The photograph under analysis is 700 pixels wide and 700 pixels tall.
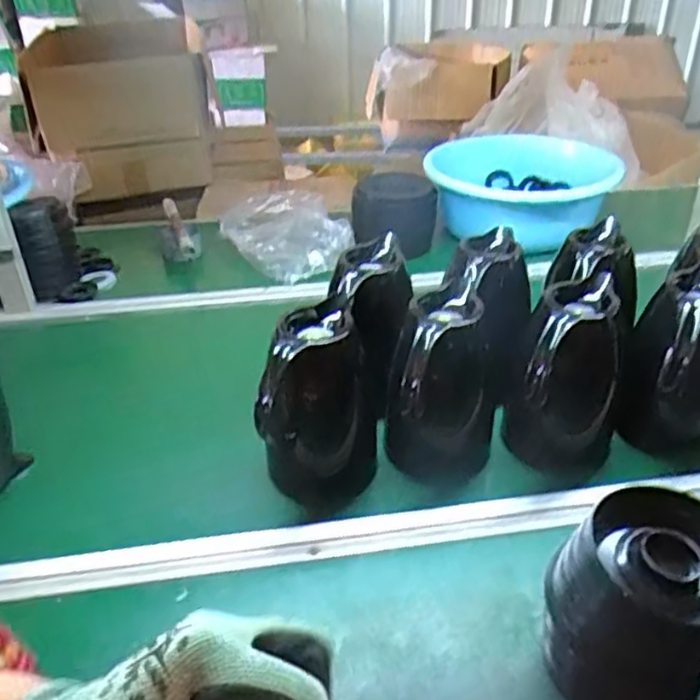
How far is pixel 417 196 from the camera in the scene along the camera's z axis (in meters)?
1.198

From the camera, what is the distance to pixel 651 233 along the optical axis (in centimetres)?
134.6

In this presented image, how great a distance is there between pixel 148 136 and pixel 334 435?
1.328 m

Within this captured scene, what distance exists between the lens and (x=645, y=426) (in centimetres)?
77.0

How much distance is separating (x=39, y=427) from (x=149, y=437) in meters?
0.141

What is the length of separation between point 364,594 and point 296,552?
0.295ft

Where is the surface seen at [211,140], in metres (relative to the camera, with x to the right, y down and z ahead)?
(-0.413, -0.627, 2.001)

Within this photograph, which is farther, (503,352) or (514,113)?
(514,113)

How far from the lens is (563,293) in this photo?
2.427ft

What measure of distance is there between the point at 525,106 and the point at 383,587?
5.868 ft

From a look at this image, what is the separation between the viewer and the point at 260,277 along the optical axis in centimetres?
118.0

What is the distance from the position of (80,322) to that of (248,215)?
1.280 feet

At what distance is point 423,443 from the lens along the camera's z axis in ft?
2.602

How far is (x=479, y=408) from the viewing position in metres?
0.786

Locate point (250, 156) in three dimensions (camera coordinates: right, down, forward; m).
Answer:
(-0.300, -0.585, 2.024)

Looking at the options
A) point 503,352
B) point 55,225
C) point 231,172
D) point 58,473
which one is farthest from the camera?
point 231,172

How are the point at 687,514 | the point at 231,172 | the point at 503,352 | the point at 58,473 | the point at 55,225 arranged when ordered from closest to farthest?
the point at 687,514, the point at 503,352, the point at 58,473, the point at 55,225, the point at 231,172

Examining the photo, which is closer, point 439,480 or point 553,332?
point 553,332

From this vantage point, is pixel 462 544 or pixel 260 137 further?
pixel 260 137

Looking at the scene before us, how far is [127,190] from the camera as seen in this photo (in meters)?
1.893

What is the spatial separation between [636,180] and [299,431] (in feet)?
4.884

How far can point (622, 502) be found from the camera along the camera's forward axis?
1.717ft

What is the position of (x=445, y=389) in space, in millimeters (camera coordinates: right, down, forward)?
(113, 47, 788)
